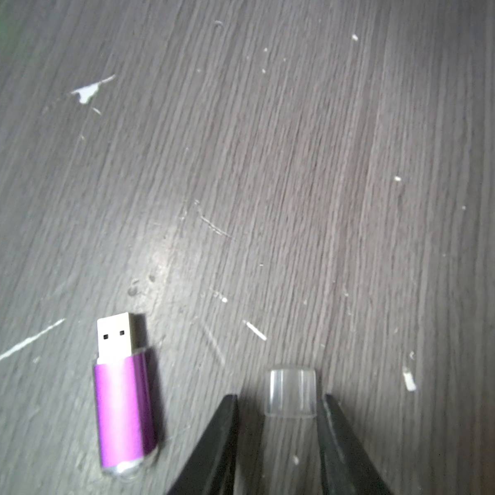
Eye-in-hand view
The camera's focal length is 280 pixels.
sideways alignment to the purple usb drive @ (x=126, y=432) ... left 2.1 inches
